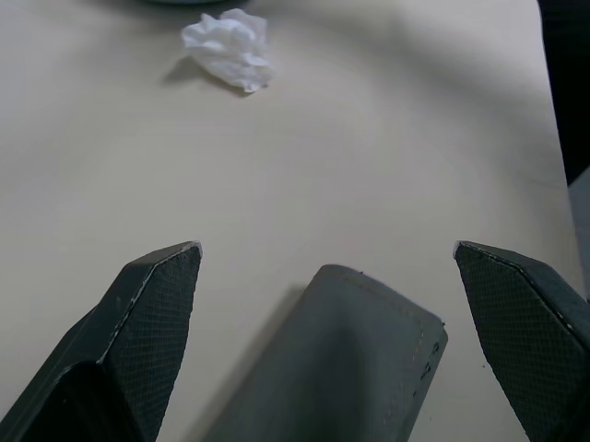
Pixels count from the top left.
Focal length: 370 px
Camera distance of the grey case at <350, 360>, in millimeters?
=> 128 mm or so.
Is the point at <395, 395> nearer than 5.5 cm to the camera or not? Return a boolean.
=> False
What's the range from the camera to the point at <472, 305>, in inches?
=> Around 3.7 in.
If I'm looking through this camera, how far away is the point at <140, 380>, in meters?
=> The point at <140, 380> sits about 0.065 m away.
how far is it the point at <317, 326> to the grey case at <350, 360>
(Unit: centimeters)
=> roughly 1.7 cm
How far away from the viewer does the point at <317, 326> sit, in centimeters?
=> Maybe 13.7 cm.
